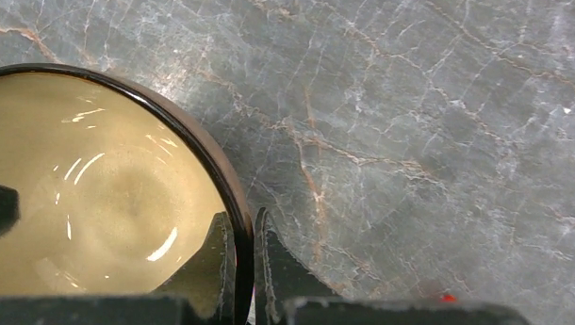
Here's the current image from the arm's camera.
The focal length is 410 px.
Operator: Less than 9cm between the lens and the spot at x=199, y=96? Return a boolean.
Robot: false
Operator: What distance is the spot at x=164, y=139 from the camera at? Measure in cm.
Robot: 16.2
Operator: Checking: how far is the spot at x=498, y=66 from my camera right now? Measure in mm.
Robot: 219
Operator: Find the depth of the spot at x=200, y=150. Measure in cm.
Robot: 11.5
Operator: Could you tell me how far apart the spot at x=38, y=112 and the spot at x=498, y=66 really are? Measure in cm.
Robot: 21.5
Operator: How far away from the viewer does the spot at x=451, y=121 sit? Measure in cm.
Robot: 22.0
